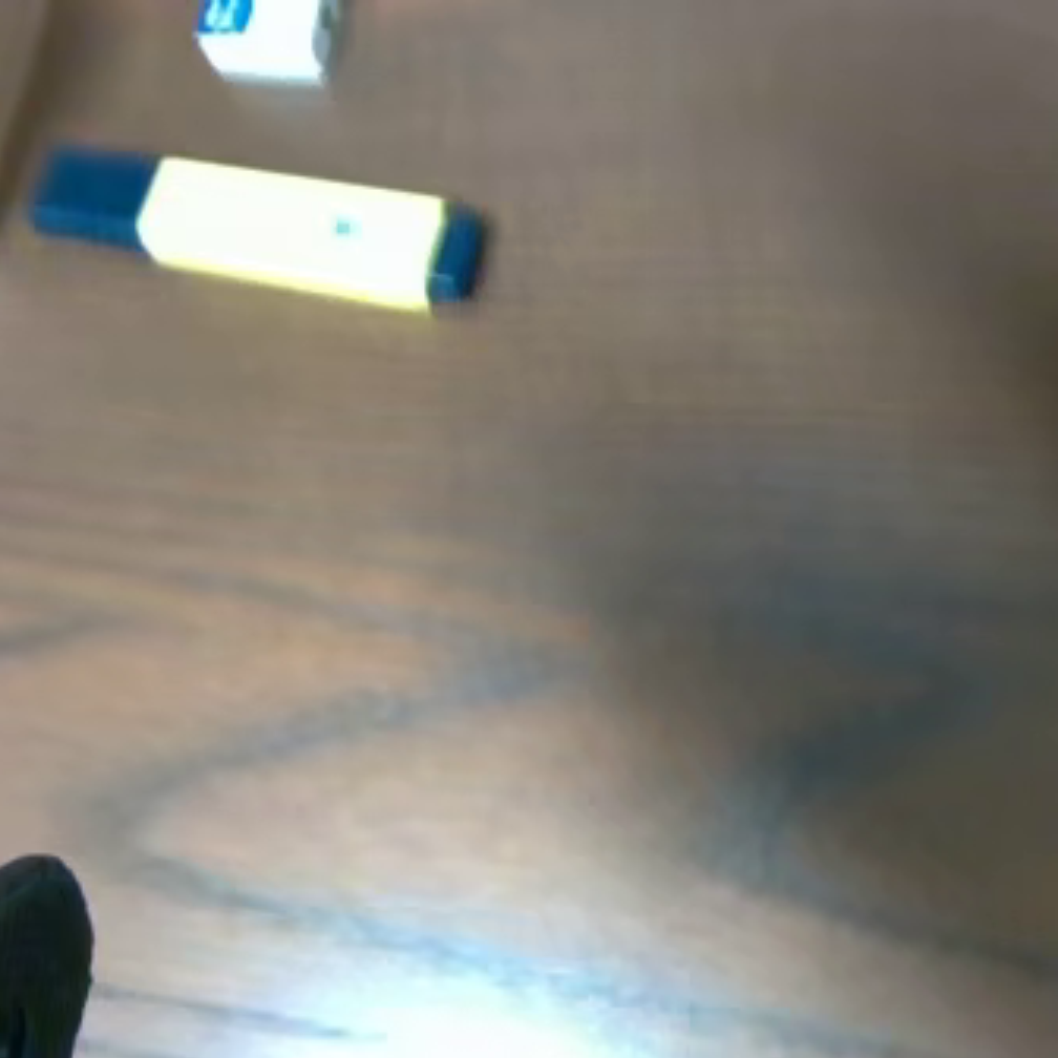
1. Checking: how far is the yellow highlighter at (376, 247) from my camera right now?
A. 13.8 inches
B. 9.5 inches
B
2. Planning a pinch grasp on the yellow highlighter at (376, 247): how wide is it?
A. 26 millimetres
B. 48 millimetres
A
